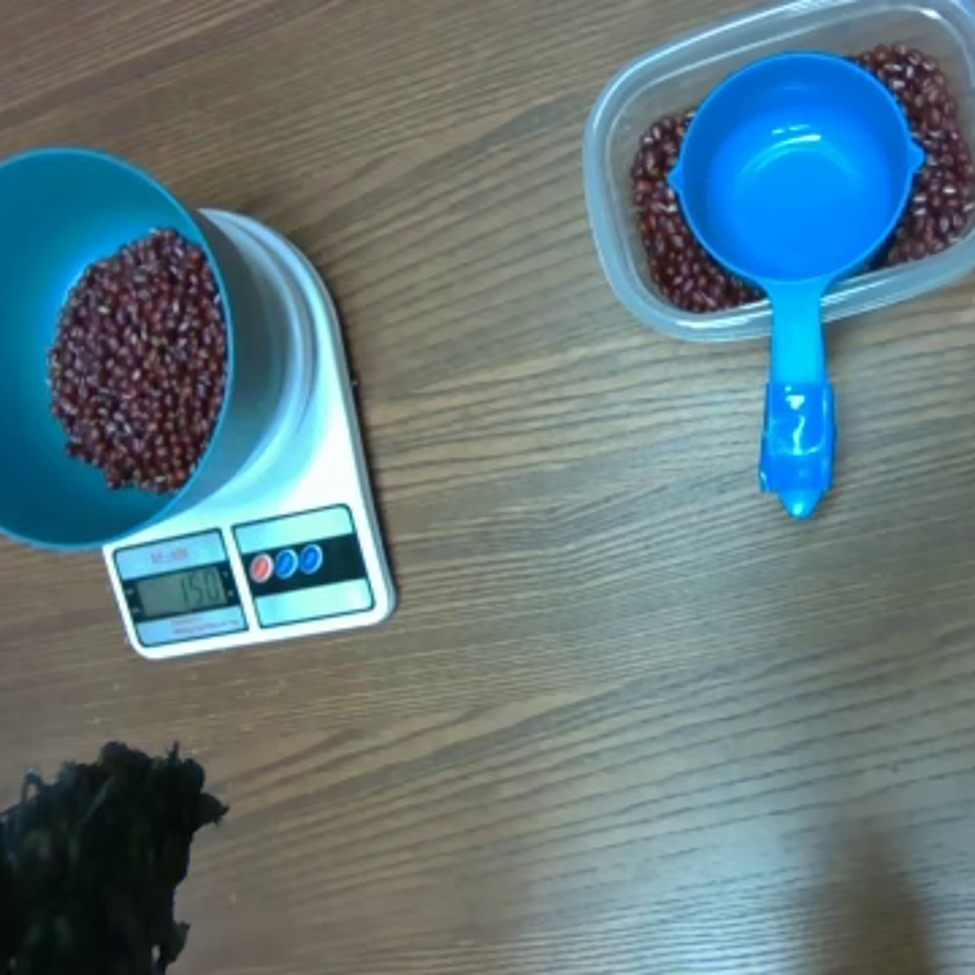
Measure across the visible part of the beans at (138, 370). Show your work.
True size ≈ 11.9 cm
Edges: (138, 239), (138, 488)
Apparent size = 488 - 239 = 249 px
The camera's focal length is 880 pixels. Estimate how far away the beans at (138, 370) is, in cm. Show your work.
Depth = focal length × true size / apparent size = 880 × 11.9 / 249 = 42.1 cm
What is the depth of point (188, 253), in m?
0.408
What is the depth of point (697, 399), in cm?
41.2
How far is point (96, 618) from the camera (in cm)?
48.8
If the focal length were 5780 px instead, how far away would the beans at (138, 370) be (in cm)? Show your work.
Depth = focal length × true size / apparent size = 5780 × 11.9 / 249 = 276.2 cm
